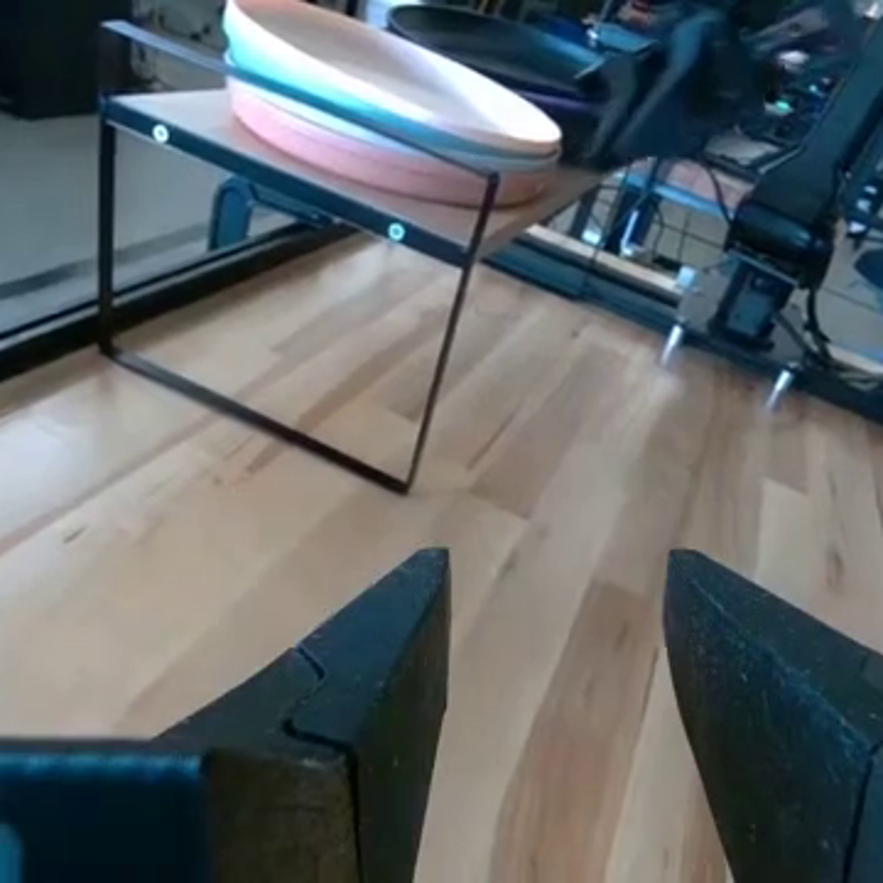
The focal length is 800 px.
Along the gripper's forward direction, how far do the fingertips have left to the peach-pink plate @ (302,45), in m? Still 0.282 m.
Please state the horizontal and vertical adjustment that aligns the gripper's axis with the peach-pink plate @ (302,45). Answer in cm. Move the gripper 9.4 cm left and 10.2 cm up.
